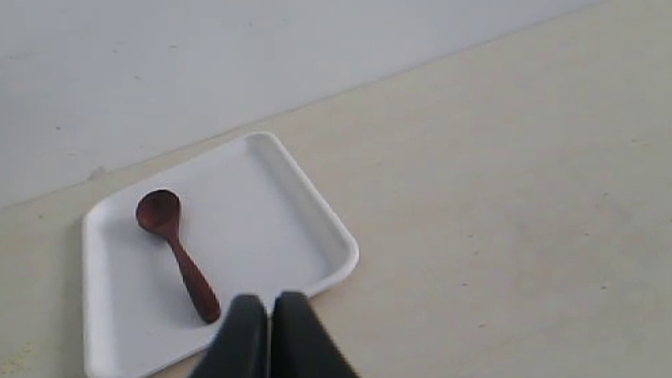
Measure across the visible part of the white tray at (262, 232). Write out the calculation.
True size: about 19.5 cm
Edge pixels: (84, 307), (318, 193)
Size in the image = sqrt((318 - 84)^2 + (307 - 193)^2) = 260 px
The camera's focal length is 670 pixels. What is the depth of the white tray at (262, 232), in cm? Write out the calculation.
Depth = focal length * true size / size in the image = 670 * 19.5 / 260 = 50.2 cm
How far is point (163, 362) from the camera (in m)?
0.417
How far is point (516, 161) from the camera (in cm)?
48.7
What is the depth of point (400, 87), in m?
0.654
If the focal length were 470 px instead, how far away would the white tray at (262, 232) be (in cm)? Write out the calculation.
Depth = focal length * true size / size in the image = 470 * 19.5 / 260 = 35.2 cm
